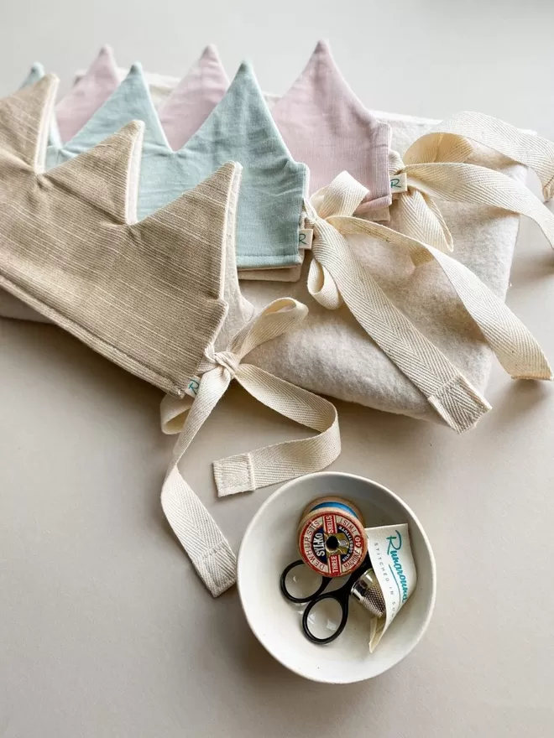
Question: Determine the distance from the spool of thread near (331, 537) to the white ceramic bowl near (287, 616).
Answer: 4.7 cm.

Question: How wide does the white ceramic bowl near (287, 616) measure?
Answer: 10.3 cm.

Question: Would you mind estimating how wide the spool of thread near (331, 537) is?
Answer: 3.3 cm.

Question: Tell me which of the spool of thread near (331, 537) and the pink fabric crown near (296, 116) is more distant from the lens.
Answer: The pink fabric crown.

